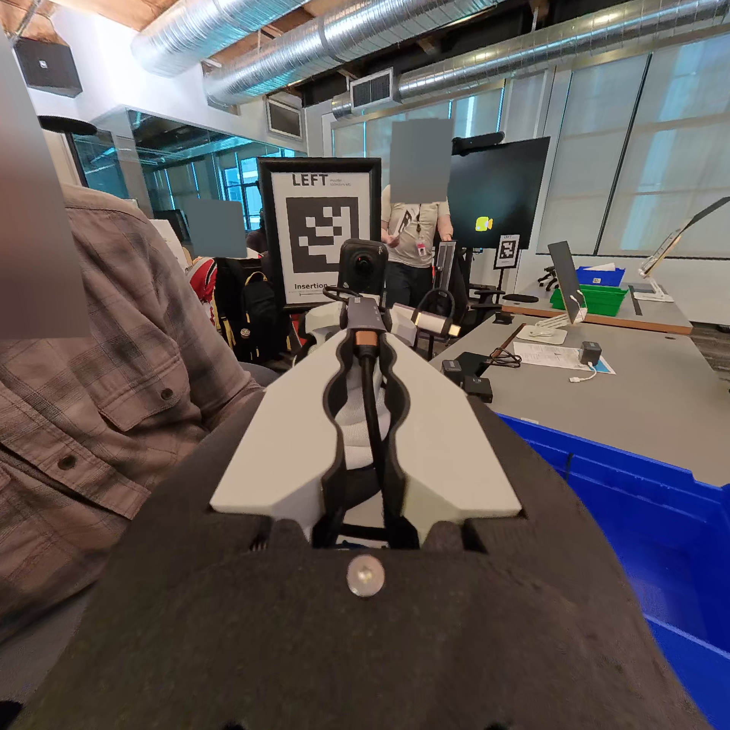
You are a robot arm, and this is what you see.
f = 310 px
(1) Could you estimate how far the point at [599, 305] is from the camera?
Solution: Roughly 1.44 m.
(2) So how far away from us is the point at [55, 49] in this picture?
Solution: Around 3.44 m.
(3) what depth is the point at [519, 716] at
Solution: The point at [519, 716] sits about 0.04 m away.
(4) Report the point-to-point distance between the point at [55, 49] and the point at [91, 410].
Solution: 5.74 m or so.
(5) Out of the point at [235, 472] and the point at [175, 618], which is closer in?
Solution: It's the point at [175, 618].
